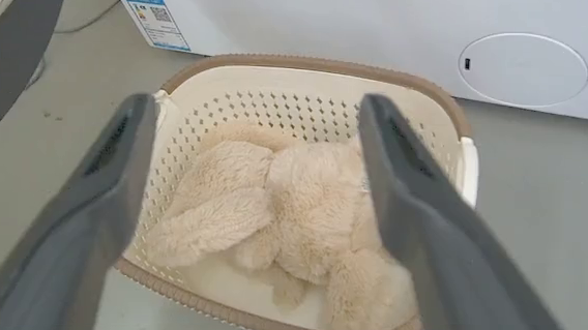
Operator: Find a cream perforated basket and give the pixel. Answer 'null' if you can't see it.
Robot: (302, 65)
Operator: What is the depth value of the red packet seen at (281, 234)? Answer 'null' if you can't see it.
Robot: null
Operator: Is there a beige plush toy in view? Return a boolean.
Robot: True
